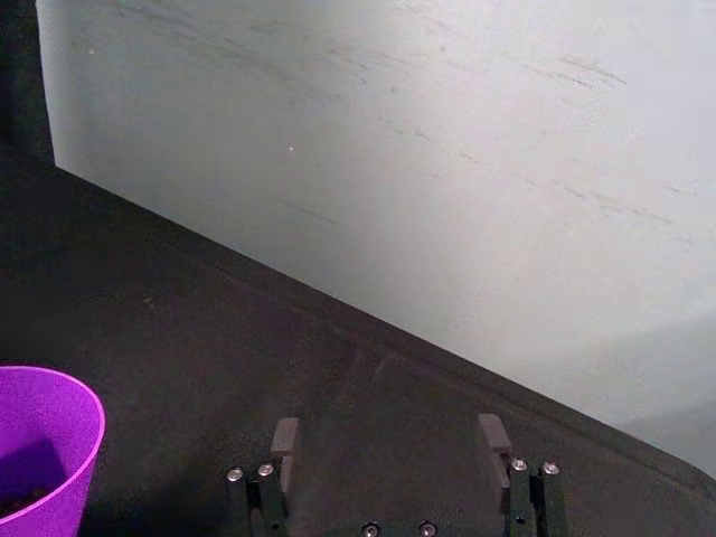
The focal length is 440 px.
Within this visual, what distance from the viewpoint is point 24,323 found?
29.4 cm

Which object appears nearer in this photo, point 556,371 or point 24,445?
point 24,445

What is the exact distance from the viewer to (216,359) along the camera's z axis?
31.8 centimetres

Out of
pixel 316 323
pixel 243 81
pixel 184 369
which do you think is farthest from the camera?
pixel 243 81

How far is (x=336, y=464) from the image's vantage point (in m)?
0.28

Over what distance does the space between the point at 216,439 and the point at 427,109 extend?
51.6 cm

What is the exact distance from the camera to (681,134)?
1.759ft

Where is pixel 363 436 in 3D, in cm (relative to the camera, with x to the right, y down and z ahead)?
(0.4, 11.5, 30.1)

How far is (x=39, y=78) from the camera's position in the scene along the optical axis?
701mm

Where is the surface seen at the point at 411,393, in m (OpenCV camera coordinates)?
(0.043, 0.099, 0.350)

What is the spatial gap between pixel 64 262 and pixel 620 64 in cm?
63.4

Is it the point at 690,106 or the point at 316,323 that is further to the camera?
the point at 690,106

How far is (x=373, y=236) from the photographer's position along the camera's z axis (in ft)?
2.34

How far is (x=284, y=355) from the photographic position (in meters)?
0.34

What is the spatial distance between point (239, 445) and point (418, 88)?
0.52 metres

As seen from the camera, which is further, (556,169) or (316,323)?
(556,169)

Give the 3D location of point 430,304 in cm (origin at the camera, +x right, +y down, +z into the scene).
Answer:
(12.0, 5.9, 72.8)

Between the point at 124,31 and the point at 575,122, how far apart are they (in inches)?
28.22

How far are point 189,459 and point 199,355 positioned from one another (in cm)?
8.1

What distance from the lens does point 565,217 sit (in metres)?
0.61

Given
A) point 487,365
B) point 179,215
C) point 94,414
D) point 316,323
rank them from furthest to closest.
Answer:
point 179,215 → point 487,365 → point 316,323 → point 94,414

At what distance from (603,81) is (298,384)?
521 millimetres

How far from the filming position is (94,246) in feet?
1.25
